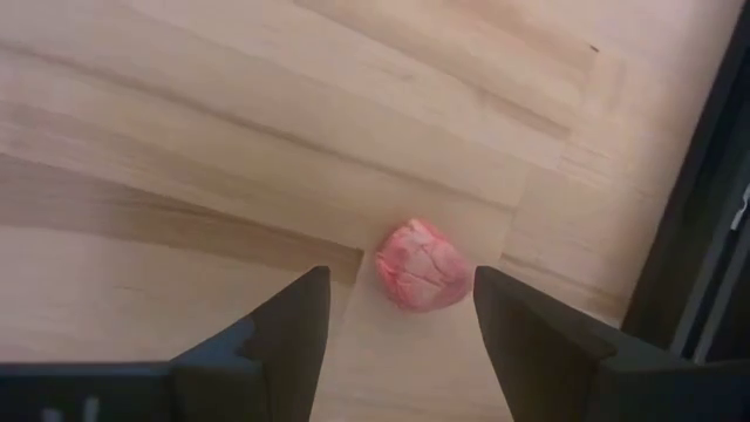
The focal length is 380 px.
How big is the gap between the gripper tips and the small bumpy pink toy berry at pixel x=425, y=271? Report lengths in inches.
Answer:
0.4 in.
